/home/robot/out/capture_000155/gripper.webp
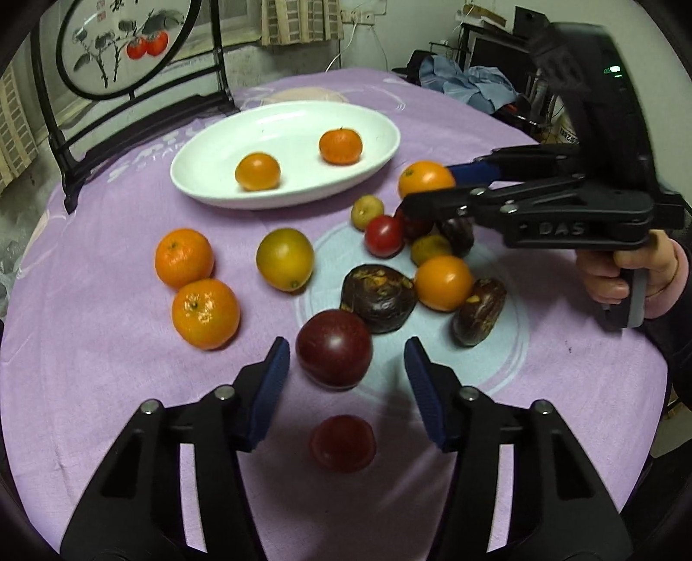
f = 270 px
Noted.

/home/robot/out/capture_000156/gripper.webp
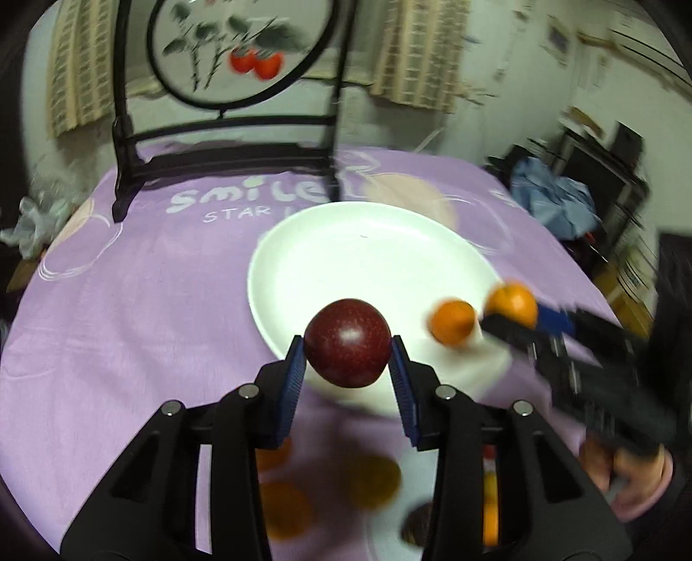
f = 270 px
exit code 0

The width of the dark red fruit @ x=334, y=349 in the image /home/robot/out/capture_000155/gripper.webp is 1.5 in.
